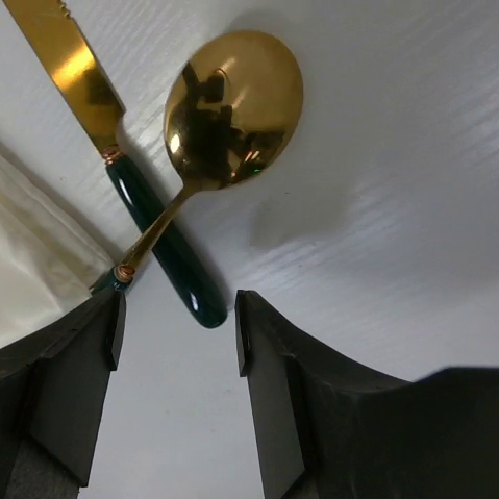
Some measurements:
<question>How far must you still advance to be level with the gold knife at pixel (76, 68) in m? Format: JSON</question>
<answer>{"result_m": 0.054}</answer>
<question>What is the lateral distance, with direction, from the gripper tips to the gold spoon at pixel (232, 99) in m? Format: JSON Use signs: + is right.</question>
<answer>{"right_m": 0.017}</answer>
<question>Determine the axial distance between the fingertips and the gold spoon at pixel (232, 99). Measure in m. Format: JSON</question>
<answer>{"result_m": 0.031}</answer>
